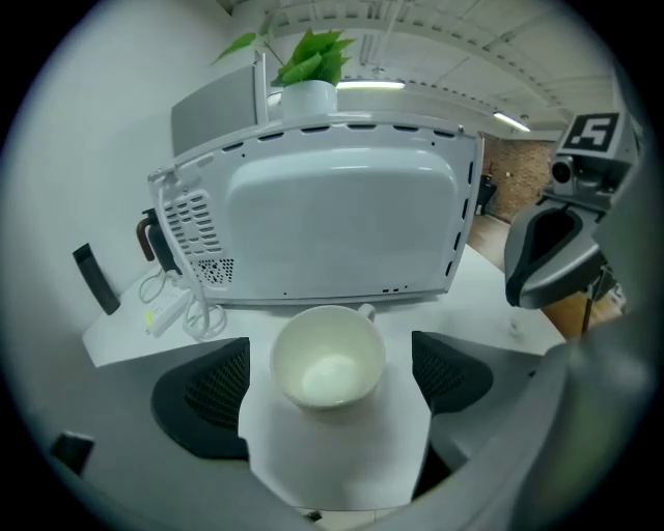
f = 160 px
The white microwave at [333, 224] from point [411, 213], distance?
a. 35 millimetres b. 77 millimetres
b
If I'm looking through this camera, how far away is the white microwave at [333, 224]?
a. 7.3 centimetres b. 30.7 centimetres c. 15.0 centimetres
c
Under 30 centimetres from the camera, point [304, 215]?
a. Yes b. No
a
